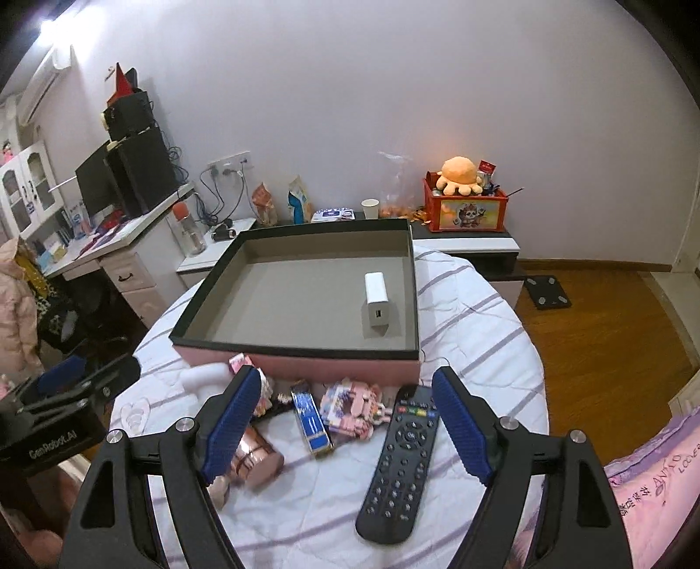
Operator: Can you estimate how far point (389, 495) is from point (203, 237)? (Unit: millimeters) Number only.
Robot: 1278
Operator: How far is point (389, 495) from me, looking through this camera? (Unit: millimeters) Number only.
Robot: 167
Operator: Which is farther from the spot the photo was taken from, point (203, 237) or point (345, 257)?
Robot: point (203, 237)
